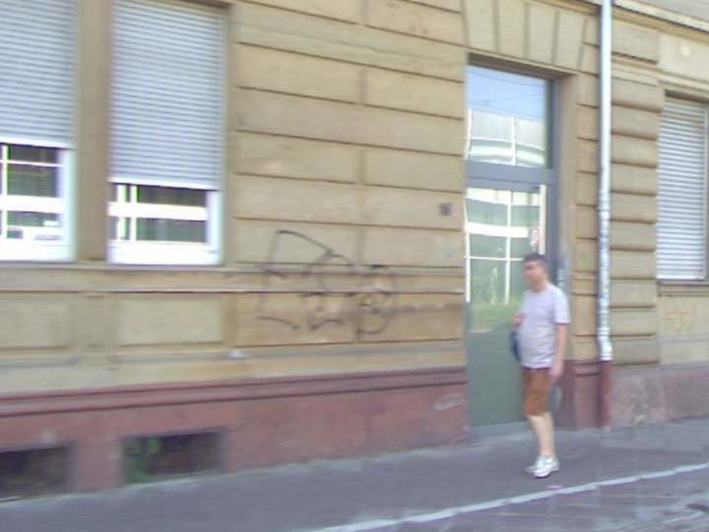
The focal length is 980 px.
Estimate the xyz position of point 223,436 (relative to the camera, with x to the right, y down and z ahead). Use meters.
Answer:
(-0.91, 1.19, 7.38)

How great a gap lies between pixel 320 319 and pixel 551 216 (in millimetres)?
2784

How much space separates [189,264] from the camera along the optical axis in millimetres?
7322

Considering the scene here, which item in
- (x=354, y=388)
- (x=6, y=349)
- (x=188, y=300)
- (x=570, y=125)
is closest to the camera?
(x=6, y=349)

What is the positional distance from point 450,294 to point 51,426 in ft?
10.9

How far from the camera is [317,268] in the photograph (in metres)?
7.80

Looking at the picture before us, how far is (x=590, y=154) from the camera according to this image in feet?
30.7

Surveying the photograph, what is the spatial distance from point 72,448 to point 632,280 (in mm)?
5449

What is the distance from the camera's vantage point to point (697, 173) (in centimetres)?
1055

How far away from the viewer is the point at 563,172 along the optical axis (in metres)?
9.37

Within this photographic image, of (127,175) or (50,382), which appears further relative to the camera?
(127,175)

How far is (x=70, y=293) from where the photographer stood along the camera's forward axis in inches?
274

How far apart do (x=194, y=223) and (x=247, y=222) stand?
63 centimetres

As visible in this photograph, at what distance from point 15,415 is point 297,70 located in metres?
3.09

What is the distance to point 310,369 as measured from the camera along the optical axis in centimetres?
780

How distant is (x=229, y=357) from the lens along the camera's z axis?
294 inches

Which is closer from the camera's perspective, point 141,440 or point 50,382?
point 50,382

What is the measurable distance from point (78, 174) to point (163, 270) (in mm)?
834

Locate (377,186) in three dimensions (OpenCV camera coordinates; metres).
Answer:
(0.20, -0.63, 8.14)

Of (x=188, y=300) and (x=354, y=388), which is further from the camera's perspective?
(x=354, y=388)

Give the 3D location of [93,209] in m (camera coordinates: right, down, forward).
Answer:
(-1.71, -0.37, 7.01)

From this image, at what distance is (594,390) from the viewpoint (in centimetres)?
928

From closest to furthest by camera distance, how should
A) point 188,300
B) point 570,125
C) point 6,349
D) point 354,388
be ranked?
point 6,349 < point 188,300 < point 354,388 < point 570,125
